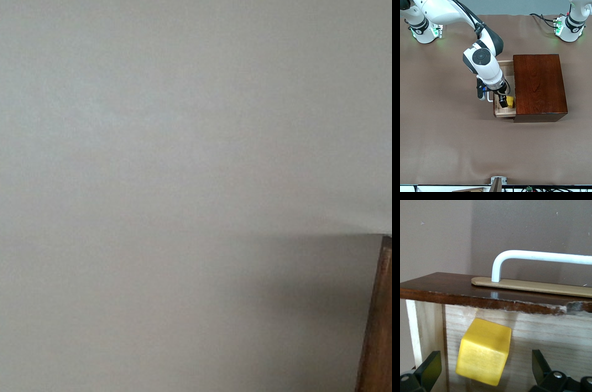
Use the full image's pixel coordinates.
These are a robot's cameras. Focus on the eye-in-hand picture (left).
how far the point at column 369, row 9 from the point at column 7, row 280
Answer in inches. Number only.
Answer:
19.3
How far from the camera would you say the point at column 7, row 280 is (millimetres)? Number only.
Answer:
556
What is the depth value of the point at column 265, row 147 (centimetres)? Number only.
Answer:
51.7
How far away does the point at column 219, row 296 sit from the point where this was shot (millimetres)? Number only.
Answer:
532
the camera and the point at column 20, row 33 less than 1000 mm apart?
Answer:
Yep
